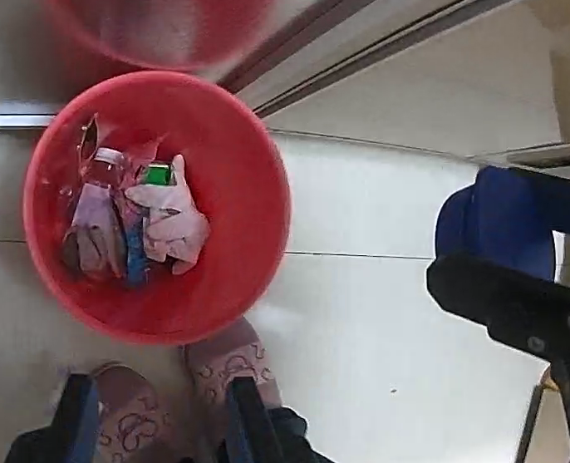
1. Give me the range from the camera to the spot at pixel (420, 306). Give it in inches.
Approx. 34.1 in
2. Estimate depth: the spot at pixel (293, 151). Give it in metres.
Approx. 0.739 m
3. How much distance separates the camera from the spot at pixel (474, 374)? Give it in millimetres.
Approx. 941 mm
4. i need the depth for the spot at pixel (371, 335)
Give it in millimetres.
Approx. 811 mm
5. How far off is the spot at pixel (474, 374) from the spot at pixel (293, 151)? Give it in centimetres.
Approx. 56.6 cm
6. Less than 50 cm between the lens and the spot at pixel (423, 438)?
Nope
